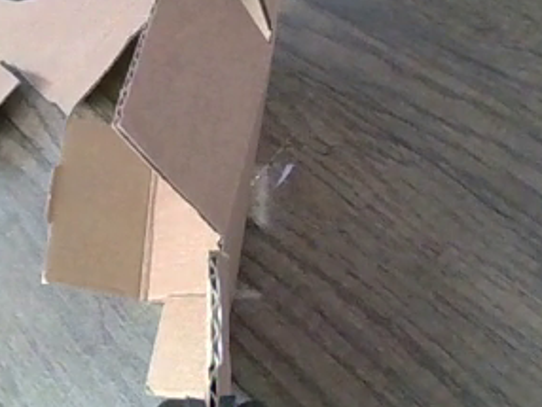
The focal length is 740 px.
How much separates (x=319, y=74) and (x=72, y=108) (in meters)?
0.127

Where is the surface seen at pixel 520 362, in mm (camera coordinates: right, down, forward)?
(90, 58, 282)

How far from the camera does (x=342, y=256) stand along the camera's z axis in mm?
324

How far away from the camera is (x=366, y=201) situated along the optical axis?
0.329 m

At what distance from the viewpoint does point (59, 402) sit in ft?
1.142

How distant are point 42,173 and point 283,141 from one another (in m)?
0.145

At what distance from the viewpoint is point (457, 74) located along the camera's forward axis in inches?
13.22

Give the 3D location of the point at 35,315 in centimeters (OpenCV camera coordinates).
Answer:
(-12.2, 5.8, 37.3)

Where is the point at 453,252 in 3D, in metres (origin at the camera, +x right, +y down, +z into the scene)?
(0.073, 0.020, 0.307)

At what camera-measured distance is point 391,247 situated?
0.317 meters

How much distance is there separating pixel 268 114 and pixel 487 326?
144 mm

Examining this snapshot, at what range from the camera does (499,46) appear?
33.4cm

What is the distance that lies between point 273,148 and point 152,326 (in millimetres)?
102

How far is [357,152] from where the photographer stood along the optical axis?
340 mm

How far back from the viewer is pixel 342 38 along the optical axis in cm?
36.7

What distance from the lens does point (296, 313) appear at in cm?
32.1

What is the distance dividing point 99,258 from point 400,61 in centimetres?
16.7

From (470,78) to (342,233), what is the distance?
8.9cm
